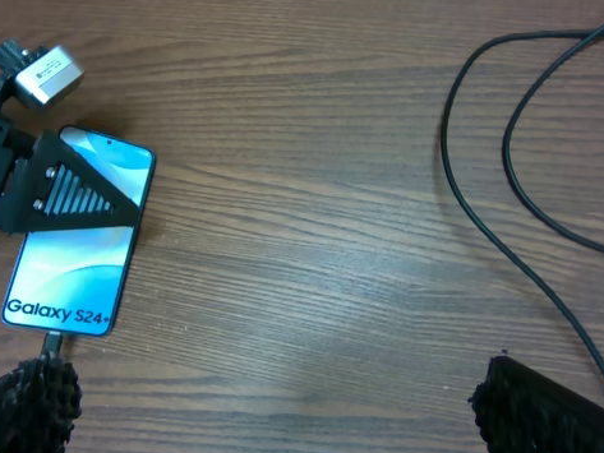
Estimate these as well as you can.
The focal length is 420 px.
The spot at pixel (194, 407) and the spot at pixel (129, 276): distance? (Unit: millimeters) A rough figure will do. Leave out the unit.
115

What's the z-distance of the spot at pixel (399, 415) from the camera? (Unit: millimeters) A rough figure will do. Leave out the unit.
295

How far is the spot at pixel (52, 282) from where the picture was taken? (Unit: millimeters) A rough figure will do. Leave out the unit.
307

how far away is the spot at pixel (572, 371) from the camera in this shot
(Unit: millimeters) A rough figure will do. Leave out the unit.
293

